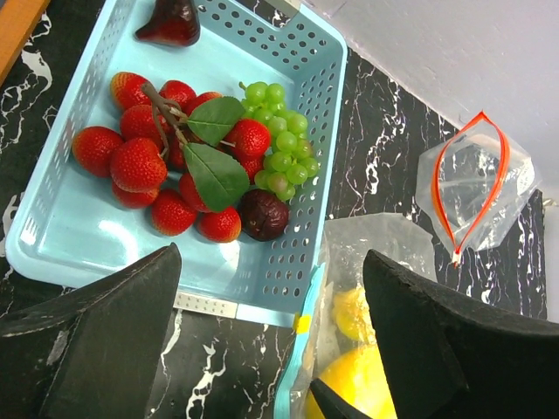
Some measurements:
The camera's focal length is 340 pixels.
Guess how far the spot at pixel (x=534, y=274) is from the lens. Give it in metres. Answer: Looks like 0.689 m.
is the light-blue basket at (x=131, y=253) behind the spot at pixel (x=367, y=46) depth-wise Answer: No
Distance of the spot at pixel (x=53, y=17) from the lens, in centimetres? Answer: Close to 28.6 cm.
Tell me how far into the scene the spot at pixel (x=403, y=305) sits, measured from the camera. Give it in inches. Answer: Looks like 4.0 in.
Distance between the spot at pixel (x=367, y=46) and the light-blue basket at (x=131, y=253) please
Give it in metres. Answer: Close to 0.429 m.
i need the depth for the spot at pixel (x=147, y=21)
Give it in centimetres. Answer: Its depth is about 32.4 cm.
